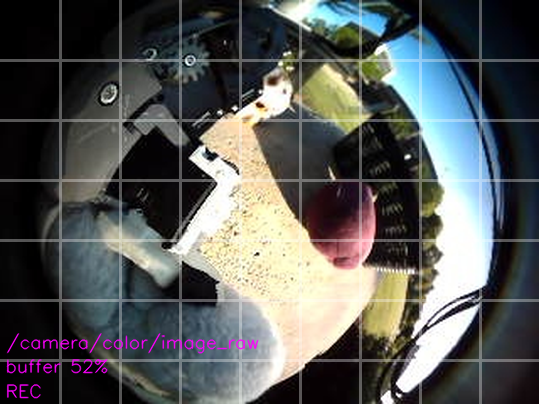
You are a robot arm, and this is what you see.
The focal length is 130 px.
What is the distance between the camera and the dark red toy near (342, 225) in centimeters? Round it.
11 cm.

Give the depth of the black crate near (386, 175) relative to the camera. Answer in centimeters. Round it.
18 cm.

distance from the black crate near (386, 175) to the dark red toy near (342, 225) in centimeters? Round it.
17 cm.

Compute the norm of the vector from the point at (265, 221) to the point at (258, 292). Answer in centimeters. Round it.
8 cm.

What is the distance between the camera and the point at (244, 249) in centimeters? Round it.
12 cm.

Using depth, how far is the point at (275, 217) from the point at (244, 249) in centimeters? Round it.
5 cm.

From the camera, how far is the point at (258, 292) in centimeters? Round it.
12 cm.

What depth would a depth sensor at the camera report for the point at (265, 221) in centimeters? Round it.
14 cm.

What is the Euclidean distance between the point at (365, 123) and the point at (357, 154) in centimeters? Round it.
7 cm.

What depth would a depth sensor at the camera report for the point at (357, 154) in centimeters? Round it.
22 cm.

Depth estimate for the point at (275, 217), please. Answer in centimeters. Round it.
15 cm.

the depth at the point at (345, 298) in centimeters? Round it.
19 cm.

